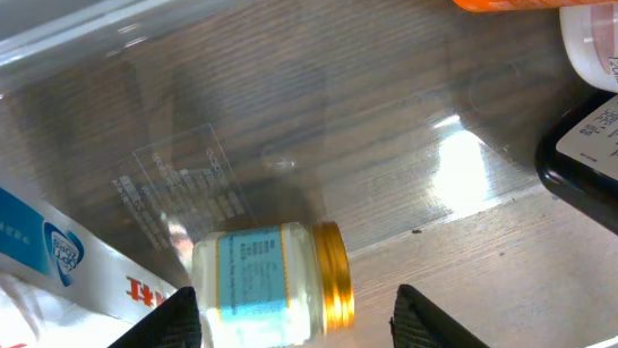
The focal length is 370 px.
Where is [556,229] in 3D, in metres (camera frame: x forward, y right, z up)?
(0.177, 0.118, -0.027)

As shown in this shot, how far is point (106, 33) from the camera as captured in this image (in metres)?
0.11

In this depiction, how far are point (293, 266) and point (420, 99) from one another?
76 millimetres

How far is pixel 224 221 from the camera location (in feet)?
0.48

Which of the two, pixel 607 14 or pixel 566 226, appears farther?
pixel 566 226

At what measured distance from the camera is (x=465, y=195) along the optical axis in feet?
0.52

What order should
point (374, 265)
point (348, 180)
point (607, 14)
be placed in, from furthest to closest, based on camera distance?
1. point (374, 265)
2. point (348, 180)
3. point (607, 14)

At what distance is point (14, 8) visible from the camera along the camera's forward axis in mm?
107

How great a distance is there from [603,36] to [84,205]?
0.603 ft

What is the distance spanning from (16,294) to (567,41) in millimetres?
175

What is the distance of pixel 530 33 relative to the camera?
0.435ft

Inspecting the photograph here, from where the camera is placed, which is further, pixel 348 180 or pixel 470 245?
pixel 470 245

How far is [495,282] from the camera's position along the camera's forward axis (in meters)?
0.19

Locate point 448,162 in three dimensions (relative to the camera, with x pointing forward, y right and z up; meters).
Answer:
(0.151, 0.057, 0.005)

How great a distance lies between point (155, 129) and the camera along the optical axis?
12.8cm

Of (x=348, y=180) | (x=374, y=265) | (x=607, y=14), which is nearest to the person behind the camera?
(x=607, y=14)

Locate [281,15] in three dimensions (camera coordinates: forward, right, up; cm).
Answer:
(11.8, -0.9, 5.1)

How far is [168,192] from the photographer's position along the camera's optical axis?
0.453 feet

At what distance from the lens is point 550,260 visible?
0.611ft

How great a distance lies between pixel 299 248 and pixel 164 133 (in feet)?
0.20

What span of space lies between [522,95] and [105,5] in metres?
0.15

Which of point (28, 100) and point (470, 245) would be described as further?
point (470, 245)

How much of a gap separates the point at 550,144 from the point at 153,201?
15.3 centimetres
